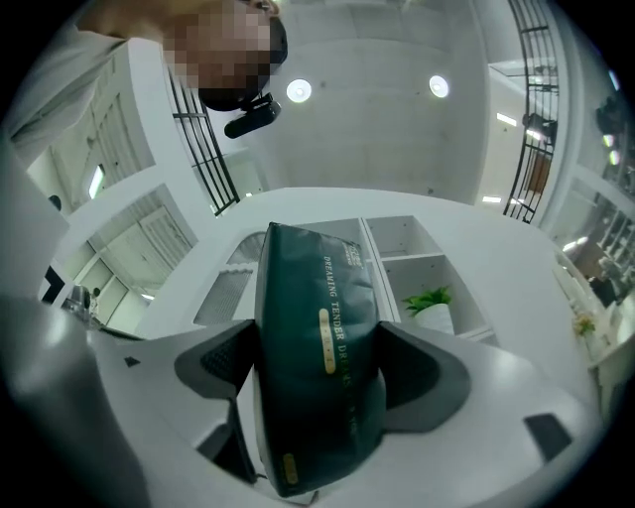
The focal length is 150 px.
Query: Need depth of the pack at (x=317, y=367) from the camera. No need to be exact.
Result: 8 centimeters
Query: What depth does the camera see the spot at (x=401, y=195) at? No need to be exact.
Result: 152 centimeters
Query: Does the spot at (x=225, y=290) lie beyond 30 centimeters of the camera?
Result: yes
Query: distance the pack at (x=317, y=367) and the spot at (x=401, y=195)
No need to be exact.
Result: 186 centimeters
